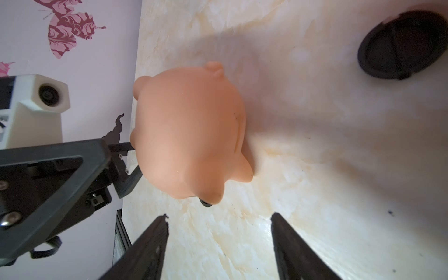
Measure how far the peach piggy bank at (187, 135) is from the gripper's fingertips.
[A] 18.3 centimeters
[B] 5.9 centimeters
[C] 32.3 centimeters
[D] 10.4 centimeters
[B] 5.9 centimeters
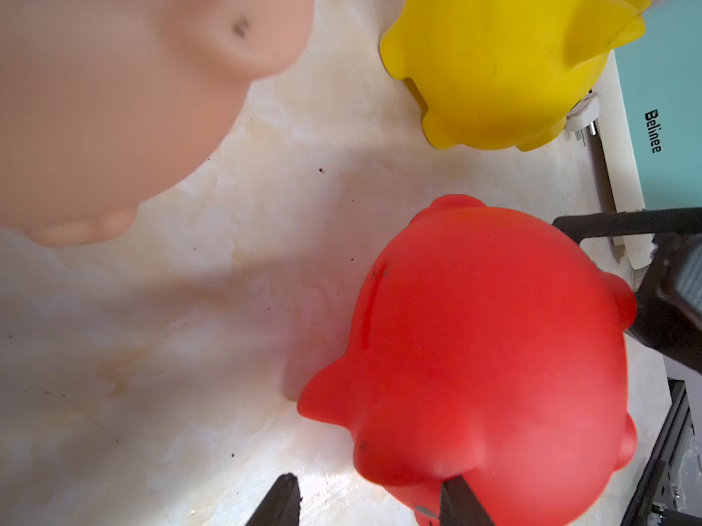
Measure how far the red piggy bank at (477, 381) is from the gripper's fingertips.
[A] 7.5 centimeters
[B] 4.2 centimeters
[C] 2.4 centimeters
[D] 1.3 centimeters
[B] 4.2 centimeters
